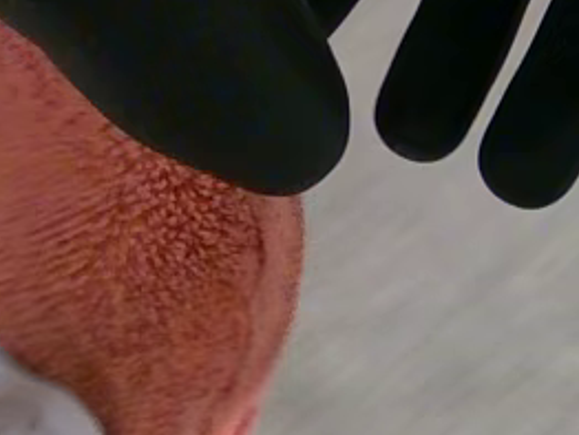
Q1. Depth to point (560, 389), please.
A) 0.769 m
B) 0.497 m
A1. B

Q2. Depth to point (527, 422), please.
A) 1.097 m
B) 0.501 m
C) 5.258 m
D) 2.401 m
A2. B

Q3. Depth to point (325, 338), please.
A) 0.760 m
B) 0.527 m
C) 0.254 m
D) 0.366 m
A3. B

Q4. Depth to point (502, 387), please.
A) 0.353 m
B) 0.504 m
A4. B

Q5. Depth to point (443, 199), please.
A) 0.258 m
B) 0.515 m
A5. B

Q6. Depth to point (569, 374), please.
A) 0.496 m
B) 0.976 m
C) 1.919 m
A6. A

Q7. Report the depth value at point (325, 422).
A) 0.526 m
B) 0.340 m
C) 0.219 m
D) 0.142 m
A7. A

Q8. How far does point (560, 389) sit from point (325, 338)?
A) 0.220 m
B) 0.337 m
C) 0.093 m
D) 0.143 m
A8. D

